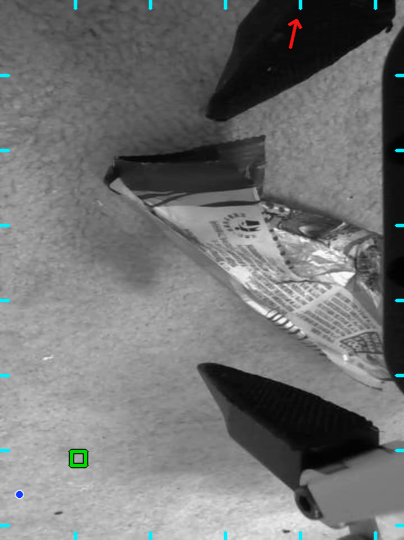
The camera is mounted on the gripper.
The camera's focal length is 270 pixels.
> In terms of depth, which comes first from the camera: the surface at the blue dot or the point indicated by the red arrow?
point indicated by the red arrow
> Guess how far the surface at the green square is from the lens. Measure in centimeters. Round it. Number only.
26
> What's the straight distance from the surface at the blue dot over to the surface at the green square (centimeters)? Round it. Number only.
8
